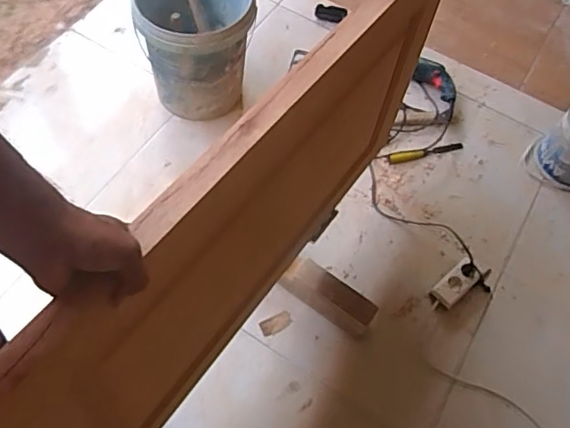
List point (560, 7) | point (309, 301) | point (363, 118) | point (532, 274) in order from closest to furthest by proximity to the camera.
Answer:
point (363, 118), point (309, 301), point (532, 274), point (560, 7)

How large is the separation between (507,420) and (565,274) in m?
0.429

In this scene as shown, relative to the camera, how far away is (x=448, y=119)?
1.651 m

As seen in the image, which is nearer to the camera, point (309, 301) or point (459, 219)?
point (309, 301)

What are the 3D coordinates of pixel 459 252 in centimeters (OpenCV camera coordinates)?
(44.6, 9.6, 147.3)

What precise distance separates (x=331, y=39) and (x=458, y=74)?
46.30 inches

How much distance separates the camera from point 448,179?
1599 mm

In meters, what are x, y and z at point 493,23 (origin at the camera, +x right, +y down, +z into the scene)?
(0.746, -0.681, 1.977)

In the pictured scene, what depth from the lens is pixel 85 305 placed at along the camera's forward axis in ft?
1.705

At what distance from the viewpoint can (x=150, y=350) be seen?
71.8 centimetres

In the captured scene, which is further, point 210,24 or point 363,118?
point 210,24

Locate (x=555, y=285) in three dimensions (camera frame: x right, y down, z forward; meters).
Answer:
(0.697, 0.180, 1.504)

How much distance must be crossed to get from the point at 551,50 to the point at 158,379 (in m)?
1.853

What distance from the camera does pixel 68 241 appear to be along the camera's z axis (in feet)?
1.562

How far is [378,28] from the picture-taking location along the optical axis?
79.2 cm

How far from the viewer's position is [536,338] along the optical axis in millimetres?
1422

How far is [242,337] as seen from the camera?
4.398 feet

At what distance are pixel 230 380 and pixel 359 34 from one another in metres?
0.864

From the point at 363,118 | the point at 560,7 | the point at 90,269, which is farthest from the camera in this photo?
the point at 560,7

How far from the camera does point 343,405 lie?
1.287m

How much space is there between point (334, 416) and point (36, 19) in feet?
4.850

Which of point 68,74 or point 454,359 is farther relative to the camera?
point 68,74

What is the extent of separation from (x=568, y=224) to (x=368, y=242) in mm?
574
